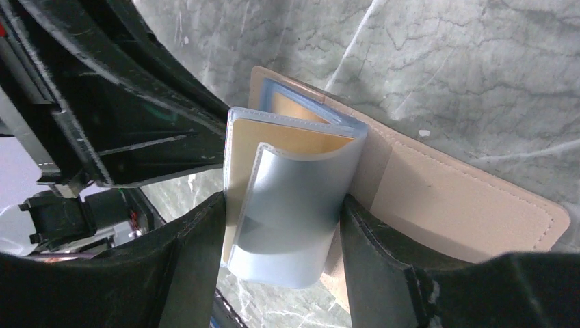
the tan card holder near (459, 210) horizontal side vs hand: Right
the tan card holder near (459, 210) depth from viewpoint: 11.3 centimeters
